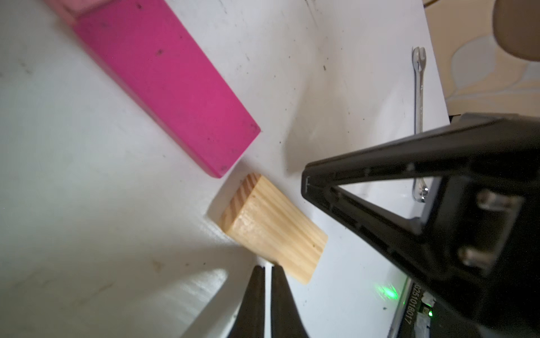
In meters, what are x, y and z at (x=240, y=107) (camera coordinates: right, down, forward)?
(-0.013, -0.025, 0.081)

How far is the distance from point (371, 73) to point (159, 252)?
0.626ft

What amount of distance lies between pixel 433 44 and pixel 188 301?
0.432 m

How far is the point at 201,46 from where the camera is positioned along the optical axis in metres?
0.082

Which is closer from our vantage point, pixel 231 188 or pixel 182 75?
pixel 182 75

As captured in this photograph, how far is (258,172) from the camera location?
0.328 feet

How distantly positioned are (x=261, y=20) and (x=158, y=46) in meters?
0.057

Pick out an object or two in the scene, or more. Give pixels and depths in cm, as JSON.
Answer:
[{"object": "plain wood block", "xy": [274, 231], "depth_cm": 9.1}]

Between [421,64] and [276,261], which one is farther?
[421,64]

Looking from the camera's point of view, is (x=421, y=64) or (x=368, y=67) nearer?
(x=368, y=67)

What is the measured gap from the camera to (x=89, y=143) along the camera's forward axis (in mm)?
61

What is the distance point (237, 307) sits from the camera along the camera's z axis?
0.312 feet

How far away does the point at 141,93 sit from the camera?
0.061 metres

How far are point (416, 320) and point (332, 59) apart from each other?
25.5 cm

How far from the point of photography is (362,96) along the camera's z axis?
155 millimetres

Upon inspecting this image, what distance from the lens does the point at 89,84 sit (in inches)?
2.43

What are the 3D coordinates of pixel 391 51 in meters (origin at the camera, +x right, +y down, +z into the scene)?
(0.120, -0.107, 0.184)

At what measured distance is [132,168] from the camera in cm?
6.8
